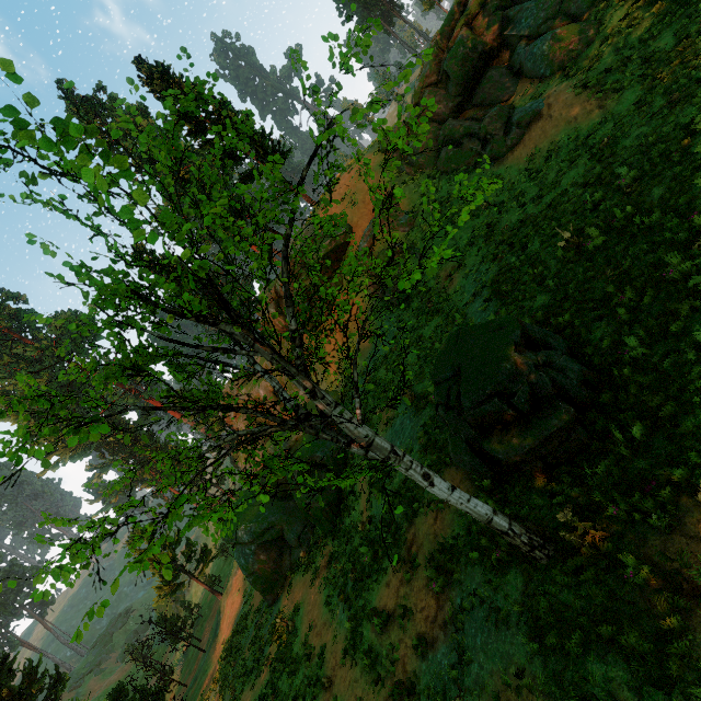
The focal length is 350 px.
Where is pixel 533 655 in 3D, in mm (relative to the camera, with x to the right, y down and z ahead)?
(3149, 5235, 6016)

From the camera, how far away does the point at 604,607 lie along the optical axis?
5.49 metres

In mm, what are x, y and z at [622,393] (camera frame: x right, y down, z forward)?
(5454, 867, 7023)

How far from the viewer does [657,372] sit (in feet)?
22.0

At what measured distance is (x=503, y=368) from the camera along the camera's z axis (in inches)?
288

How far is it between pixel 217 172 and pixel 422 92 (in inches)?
748

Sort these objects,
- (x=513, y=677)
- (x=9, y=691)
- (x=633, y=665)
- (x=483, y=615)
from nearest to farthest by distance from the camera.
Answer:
(x=633, y=665)
(x=513, y=677)
(x=483, y=615)
(x=9, y=691)

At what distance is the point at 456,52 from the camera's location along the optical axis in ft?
56.8

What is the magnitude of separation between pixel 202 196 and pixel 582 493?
8301mm

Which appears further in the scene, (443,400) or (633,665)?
(443,400)

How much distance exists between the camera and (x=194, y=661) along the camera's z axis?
40.9m

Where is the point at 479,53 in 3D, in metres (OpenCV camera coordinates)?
(6.31, -14.57, 17.17)

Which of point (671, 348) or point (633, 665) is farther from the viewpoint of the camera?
point (671, 348)

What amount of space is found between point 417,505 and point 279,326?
1934 centimetres

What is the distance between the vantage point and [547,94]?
14.6 meters

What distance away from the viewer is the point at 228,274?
4.04 m

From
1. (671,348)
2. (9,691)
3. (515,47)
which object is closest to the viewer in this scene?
(671,348)

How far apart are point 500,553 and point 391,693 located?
4.85 m

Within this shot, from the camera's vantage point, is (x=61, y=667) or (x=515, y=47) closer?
(x=515, y=47)

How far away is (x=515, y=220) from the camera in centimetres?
1421

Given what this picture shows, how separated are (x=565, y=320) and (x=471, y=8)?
59.0 feet

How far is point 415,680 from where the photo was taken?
8.23 meters

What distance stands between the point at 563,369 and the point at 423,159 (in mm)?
15805
